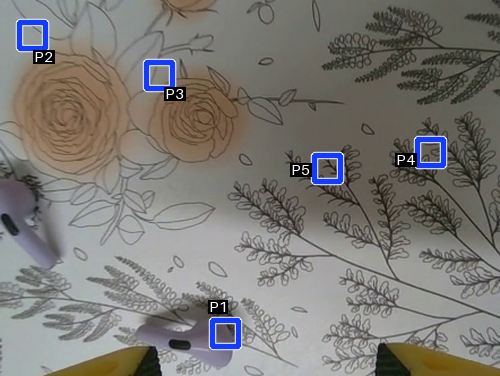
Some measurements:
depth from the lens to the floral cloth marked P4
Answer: Somewhere near 12.8 centimetres.
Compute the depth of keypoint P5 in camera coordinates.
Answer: 13.3 centimetres, roughly.
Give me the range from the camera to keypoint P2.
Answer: It's roughly 14.3 centimetres from the lens.
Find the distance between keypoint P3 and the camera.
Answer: 13.8 centimetres or so.
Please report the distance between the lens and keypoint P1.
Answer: It's about 13.8 centimetres away.
